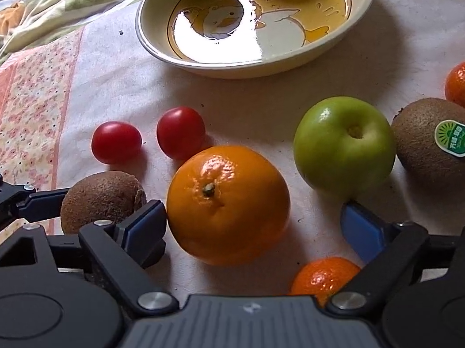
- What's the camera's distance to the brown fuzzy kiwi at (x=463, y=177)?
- ~134 millimetres
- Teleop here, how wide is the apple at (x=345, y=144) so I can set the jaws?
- ~49 millimetres
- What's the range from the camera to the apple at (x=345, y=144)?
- ~142 millimetres
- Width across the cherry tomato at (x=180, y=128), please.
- ~31 millimetres
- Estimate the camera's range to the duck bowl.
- ~257 millimetres
